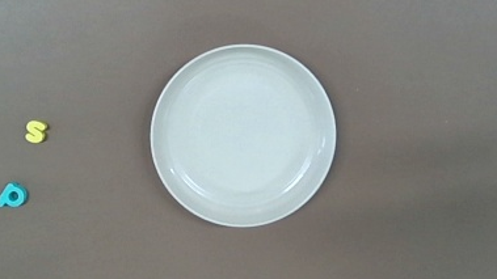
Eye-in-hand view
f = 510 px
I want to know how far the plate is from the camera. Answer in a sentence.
The camera sees the plate at a depth of 22.0 inches.
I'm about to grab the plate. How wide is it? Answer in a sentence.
The plate measures 7.8 inches across.
